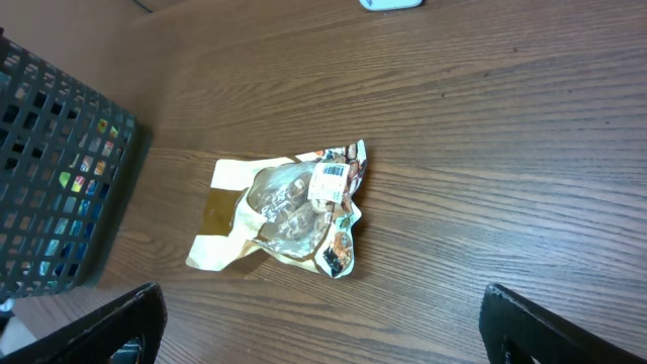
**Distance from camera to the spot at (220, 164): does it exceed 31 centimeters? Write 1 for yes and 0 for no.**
1

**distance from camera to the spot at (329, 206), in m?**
The spot at (329, 206) sits about 0.35 meters away.

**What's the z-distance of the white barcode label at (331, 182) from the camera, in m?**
About 0.36 meters.

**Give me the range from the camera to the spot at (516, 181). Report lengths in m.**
It's about 0.29 meters away.

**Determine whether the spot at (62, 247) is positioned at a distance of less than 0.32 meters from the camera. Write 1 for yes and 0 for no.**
0

